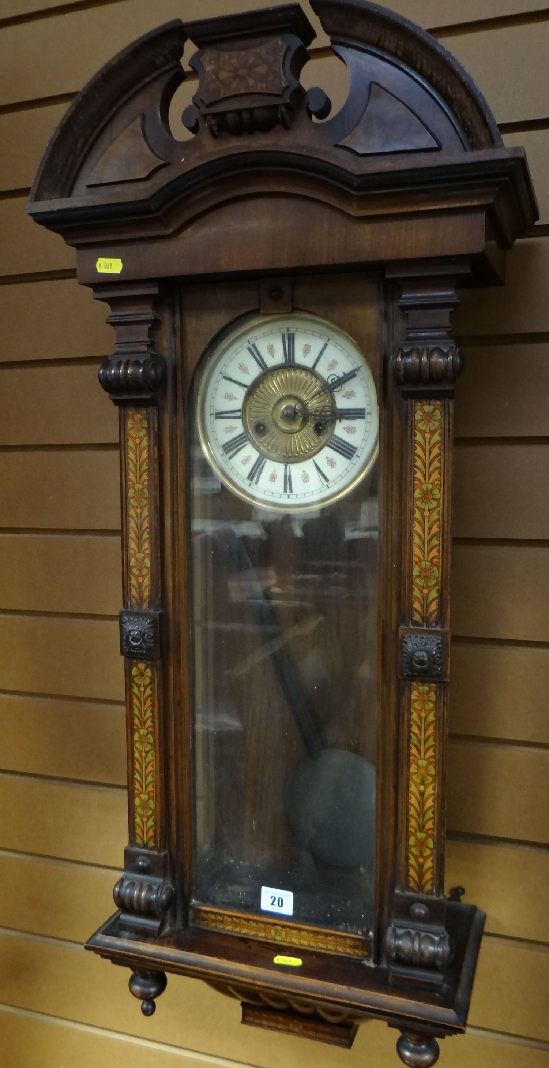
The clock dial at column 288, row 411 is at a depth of 1.01m.
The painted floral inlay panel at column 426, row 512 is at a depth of 0.95m.
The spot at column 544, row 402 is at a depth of 1.14m.
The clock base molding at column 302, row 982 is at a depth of 0.99m.
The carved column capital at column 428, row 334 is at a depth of 0.93m.
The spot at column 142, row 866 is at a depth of 1.07m.
